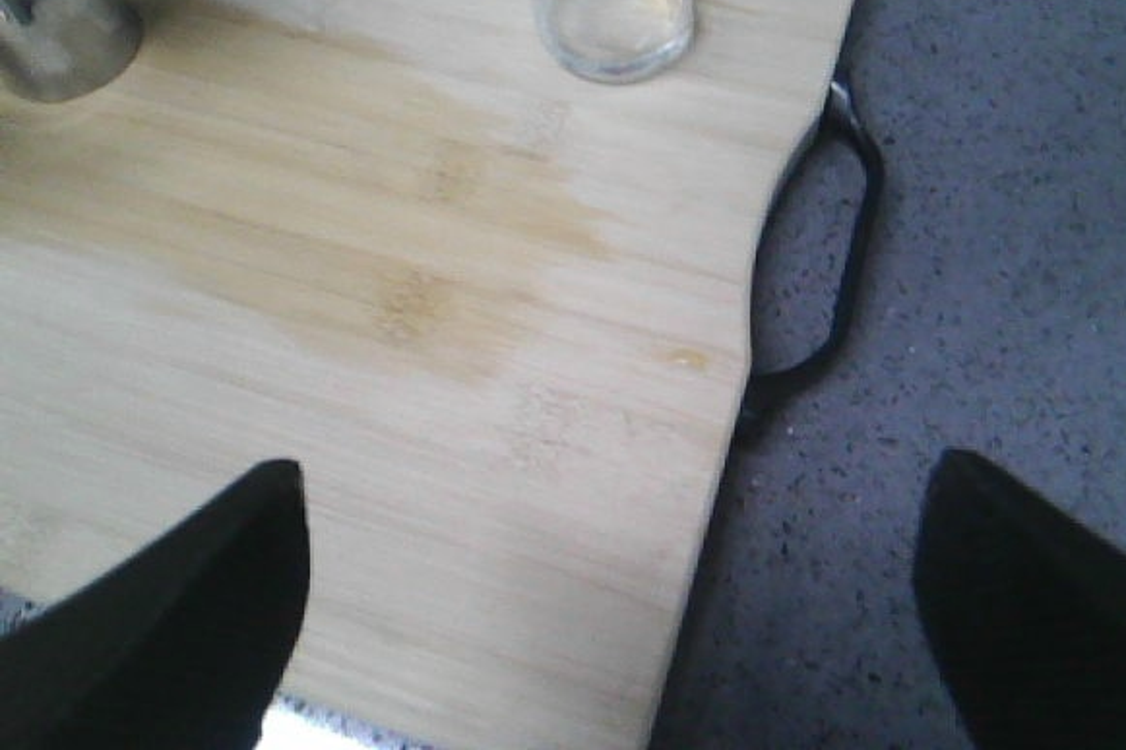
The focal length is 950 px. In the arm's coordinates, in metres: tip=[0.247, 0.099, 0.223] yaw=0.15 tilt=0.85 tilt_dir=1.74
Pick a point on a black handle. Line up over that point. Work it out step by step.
Black handle: pixel (768, 390)
Where the gripper would land: (645, 621)
Offset right in the picture ~ 0.031 m
Offset up in the picture ~ 0.050 m
Picture right, in the arm's axes = (cos(yaw), sin(yaw)) = (cos(0.15), sin(0.15)) = (0.989, 0.149)
Picture up, in the arm's axes = (-sin(yaw), cos(yaw)) = (-0.149, 0.989)
Move = offset right * picture right + offset up * picture up = 0.031 * (0.989, 0.149) + 0.050 * (-0.149, 0.989) = (0.023, 0.054) m
Goal = tip + move = (0.247, 0.099) + (0.023, 0.054) = (0.270, 0.153) m
Distance to move = sqrt(0.023**2 + 0.054**2) = 0.059 m
Lined up before the move (within 0.02 m)? 0.059 >= 0.02, so no
